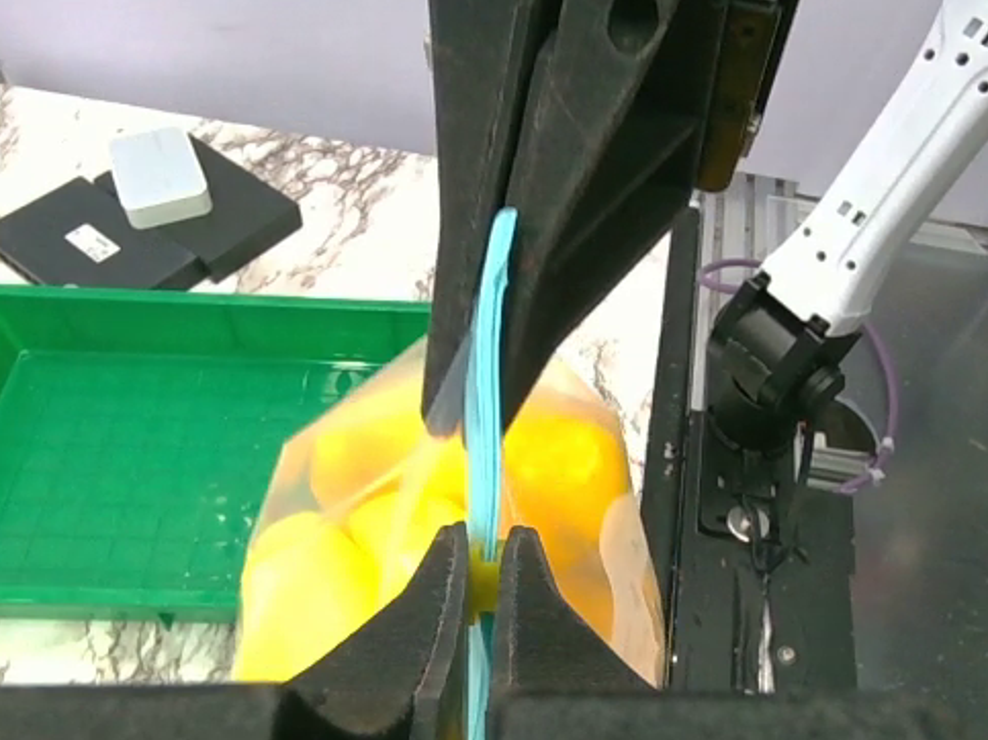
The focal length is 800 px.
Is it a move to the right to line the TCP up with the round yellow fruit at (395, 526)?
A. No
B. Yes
A
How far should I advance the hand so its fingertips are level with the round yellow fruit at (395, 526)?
21 mm.
